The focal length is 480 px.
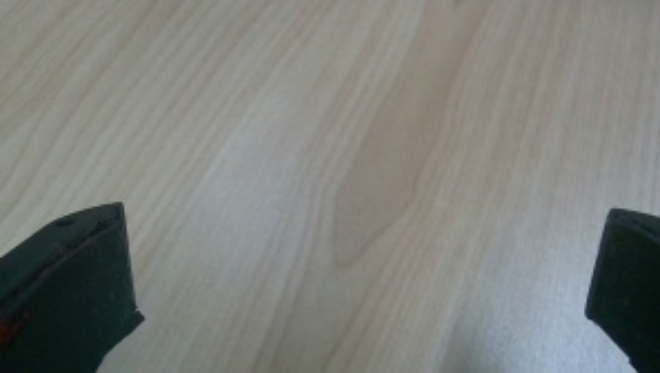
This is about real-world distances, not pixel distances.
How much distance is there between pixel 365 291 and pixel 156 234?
0.221ft

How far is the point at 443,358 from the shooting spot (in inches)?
4.95

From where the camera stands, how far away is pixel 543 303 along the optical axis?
13.3 centimetres

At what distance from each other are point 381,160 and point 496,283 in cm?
5.3

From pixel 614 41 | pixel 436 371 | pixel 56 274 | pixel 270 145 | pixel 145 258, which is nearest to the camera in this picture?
pixel 56 274

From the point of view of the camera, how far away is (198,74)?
0.188m

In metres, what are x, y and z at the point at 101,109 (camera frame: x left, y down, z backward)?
(0.086, -0.029, -0.180)

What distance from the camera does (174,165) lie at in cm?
16.4

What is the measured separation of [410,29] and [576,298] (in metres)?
0.119

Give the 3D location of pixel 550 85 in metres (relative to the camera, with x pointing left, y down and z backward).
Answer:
(-0.079, -0.036, -0.178)

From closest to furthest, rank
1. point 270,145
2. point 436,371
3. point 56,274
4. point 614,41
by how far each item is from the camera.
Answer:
point 56,274, point 436,371, point 270,145, point 614,41

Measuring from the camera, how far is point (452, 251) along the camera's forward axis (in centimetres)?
14.3

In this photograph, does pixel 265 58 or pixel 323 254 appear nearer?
pixel 323 254

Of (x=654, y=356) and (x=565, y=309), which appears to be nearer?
(x=654, y=356)

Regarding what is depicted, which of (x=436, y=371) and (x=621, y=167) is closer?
(x=436, y=371)

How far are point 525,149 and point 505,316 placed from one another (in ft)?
0.195

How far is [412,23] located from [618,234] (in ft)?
0.455

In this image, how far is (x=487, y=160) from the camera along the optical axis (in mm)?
160

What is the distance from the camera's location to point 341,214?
0.496 ft

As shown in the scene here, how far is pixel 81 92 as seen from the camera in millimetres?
185

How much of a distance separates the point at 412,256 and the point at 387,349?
0.029m

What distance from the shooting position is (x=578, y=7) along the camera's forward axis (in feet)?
0.661

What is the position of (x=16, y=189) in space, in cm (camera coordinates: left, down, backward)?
(10.7, 0.1, -16.1)
